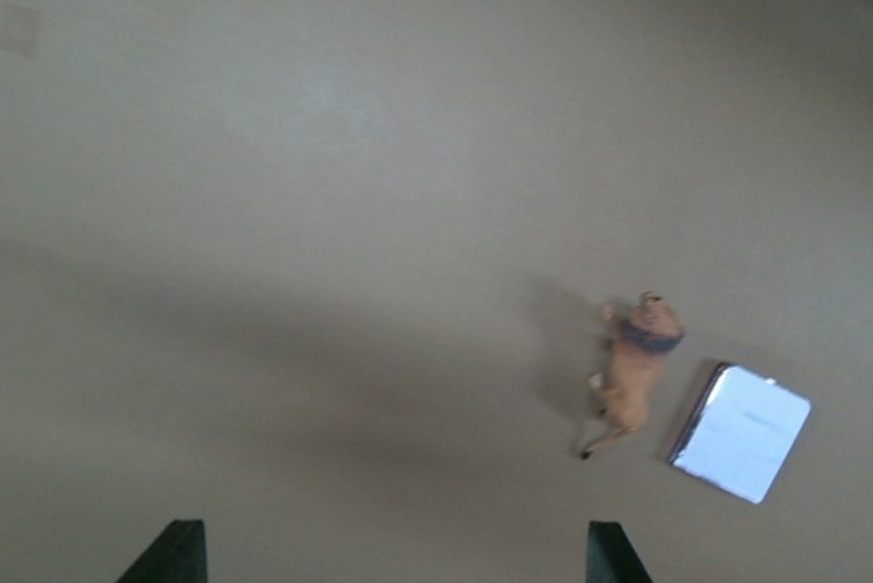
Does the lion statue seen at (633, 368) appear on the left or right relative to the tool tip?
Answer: Right
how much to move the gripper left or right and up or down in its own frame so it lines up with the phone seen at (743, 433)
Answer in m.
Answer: Right 0.231 m, then down 0.068 m
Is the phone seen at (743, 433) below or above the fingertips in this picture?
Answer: Above
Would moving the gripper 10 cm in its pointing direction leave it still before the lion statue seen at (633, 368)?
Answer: Yep
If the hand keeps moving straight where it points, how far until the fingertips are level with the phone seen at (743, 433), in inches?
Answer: 11.8 in
